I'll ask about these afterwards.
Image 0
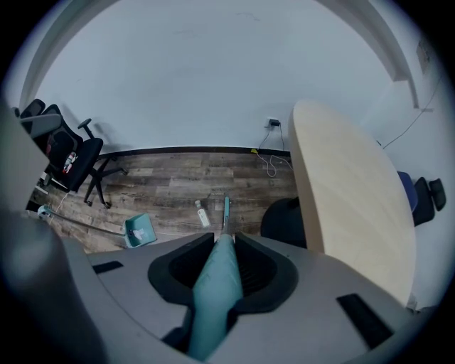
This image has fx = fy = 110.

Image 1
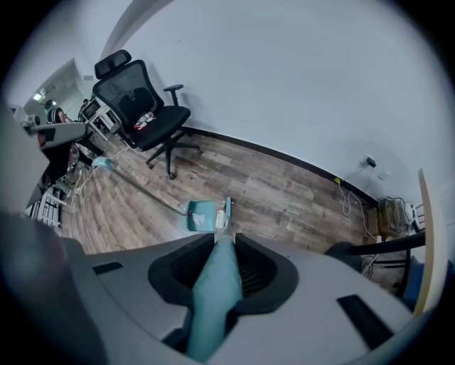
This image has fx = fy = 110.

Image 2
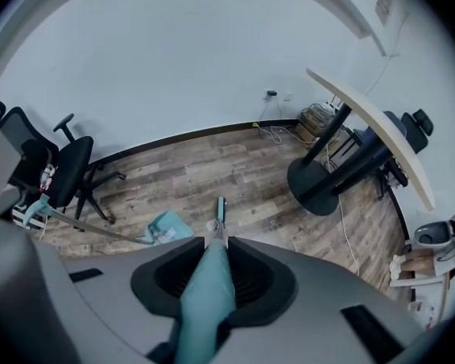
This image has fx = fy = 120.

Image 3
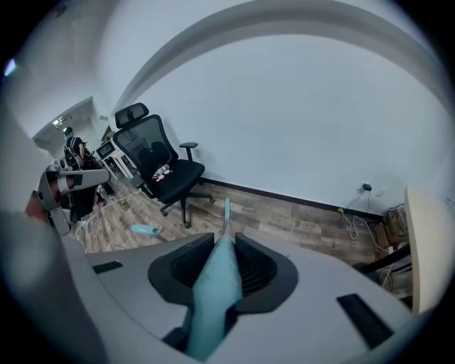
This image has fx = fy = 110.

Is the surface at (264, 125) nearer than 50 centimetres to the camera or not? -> No
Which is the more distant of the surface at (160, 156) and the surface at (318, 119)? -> The surface at (160, 156)
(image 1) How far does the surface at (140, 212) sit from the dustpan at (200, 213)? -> ~68.3 centimetres
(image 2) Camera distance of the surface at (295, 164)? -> ~96.0 centimetres
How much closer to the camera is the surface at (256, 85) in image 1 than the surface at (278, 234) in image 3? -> 27.3 centimetres
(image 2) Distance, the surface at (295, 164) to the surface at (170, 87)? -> ~112.2 centimetres
